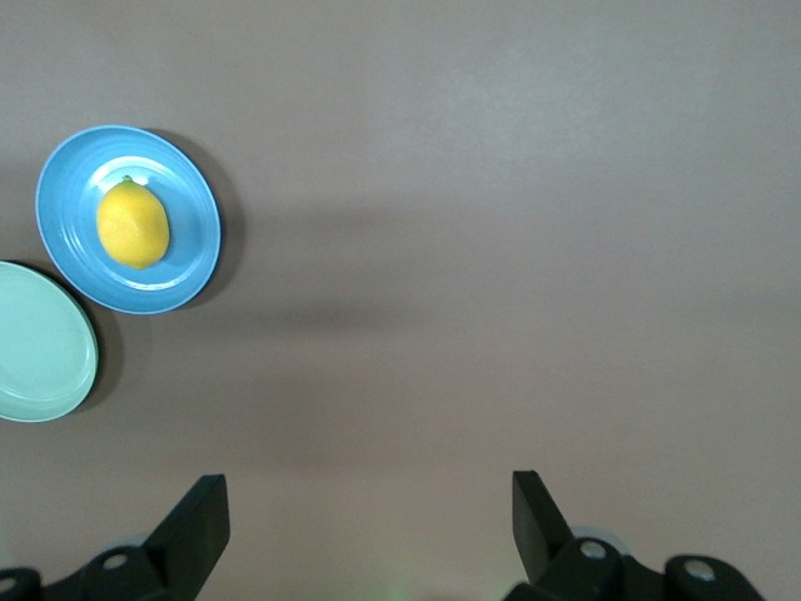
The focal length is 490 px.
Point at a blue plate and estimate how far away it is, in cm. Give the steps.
Position in the image: (93, 159)
Edge pixels: (56, 148), (199, 290)
Size in the image = √((199 - 56)² + (290 - 148)²) = 202 px
True size ≈ 19.6 cm
Distance = focal length × true size / size in the image = 490 × 19.6 / 202 = 47.5 cm
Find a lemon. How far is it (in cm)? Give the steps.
Position in the image: (132, 218)
Edge pixels: (107, 251), (158, 200)
Size in the image = √((158 - 107)² + (251 - 200)²) = 72 px
True size ≈ 7.0 cm
Distance = focal length × true size / size in the image = 490 × 7.0 / 72 = 47.6 cm
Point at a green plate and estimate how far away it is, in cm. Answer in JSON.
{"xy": [48, 344], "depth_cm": 56.9}
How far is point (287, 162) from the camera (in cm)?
50.3
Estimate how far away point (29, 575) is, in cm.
9.9
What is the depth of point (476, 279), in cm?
52.4
